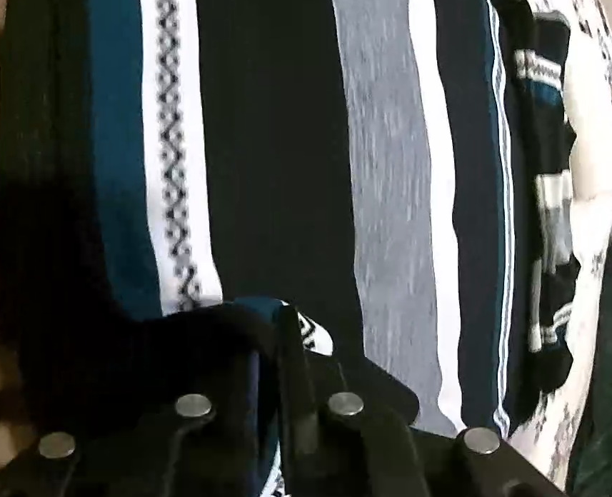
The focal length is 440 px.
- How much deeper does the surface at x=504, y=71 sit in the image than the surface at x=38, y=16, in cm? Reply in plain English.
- In this image, the surface at x=504, y=71 is behind the surface at x=38, y=16 by roughly 22.3 cm.
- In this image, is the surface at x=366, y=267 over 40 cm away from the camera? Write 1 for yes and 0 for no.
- 0
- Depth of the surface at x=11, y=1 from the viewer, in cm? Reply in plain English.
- In camera coordinates, the surface at x=11, y=1 has a depth of 8.9 cm.
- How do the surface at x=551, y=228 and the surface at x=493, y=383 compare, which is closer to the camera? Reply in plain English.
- Of the surface at x=551, y=228 and the surface at x=493, y=383, the camera is closer to the surface at x=493, y=383.
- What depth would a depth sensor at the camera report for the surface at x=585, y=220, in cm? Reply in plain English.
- The depth of the surface at x=585, y=220 is 59.4 cm.
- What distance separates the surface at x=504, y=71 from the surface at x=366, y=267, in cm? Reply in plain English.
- The Euclidean distance from the surface at x=504, y=71 to the surface at x=366, y=267 measures 24.3 cm.
